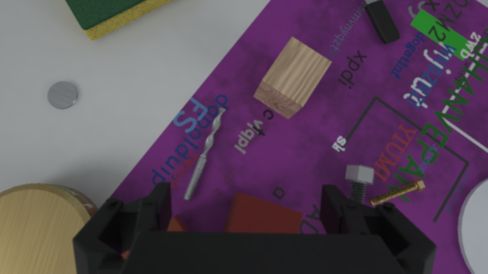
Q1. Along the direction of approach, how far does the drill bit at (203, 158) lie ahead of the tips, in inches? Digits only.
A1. 3.8

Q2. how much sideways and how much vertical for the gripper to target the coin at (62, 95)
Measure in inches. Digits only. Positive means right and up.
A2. [-5.5, 1.1]

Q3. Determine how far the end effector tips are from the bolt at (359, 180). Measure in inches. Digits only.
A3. 5.1

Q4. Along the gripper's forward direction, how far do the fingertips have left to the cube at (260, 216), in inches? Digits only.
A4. 1.9

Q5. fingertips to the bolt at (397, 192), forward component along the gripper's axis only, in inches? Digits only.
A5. 3.7

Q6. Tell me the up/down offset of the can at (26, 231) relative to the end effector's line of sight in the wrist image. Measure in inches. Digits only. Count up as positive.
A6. -1.8

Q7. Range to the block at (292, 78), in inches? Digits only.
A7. 9.6

